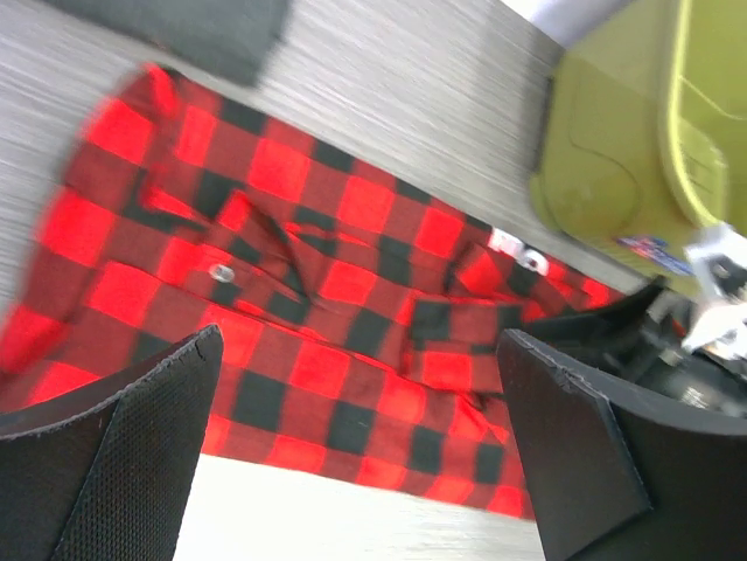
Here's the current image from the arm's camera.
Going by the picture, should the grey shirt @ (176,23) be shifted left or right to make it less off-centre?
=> right
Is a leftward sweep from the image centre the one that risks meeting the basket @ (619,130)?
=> no
